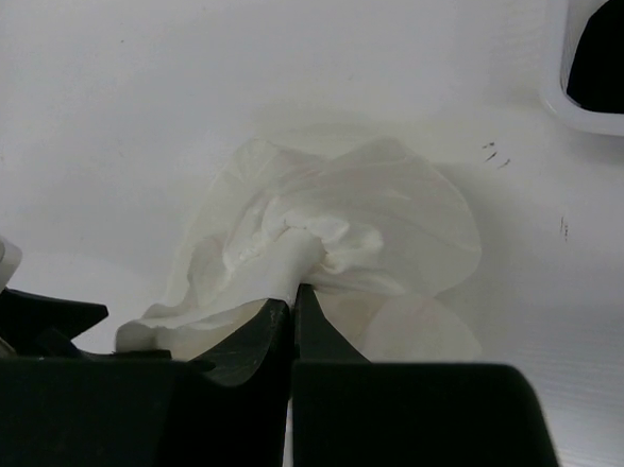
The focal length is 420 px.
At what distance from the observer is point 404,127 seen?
414 mm

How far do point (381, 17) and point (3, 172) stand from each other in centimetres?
55.3

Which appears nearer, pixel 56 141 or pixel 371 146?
pixel 371 146

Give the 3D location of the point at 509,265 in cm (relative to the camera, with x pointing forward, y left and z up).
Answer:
(37.2, -17.7, -2.9)

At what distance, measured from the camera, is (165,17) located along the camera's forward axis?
0.522 meters

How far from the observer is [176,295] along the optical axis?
1.522ft

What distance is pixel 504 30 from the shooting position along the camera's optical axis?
0.392 metres

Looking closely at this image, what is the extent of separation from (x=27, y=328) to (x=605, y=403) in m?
0.448

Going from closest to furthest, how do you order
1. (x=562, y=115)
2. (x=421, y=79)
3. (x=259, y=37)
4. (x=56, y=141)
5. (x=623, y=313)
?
(x=562, y=115)
(x=623, y=313)
(x=421, y=79)
(x=259, y=37)
(x=56, y=141)

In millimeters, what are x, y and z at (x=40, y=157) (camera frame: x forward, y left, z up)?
(569, 373, 105)

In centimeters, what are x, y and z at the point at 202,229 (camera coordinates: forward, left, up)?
(46.2, 12.1, 0.4)

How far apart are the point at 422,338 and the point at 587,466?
0.166 m

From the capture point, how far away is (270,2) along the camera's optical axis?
0.476 meters

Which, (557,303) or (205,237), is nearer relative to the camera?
(557,303)

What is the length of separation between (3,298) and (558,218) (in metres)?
0.432

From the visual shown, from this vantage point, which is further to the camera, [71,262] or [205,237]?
[71,262]

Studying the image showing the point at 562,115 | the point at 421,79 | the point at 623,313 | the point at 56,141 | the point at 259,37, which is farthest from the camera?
the point at 56,141

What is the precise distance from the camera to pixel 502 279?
373 mm

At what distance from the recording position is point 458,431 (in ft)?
0.100

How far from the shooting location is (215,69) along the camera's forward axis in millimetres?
491

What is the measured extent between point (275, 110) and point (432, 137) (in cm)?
17.2

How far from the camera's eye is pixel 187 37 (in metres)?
0.508

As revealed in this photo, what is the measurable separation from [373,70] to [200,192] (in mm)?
233
